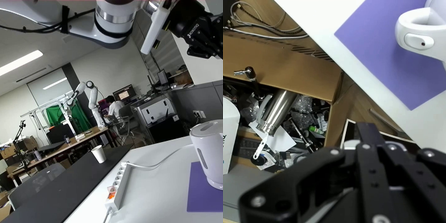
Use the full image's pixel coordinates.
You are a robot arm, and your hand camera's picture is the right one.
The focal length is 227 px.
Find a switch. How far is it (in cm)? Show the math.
Position in the image: (418, 41)
Opposite edges: (404, 39), (433, 44)
Span in pixels = sqrt((433 - 404)^2 + (44 - 39)^2) = 29 px
True span ≈ 3.7 cm
Distance = focal length * true span / span in pixels = 227 * 3.7 / 29 = 29.0 cm
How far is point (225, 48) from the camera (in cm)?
103.1
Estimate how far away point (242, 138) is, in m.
1.139
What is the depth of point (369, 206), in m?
0.074
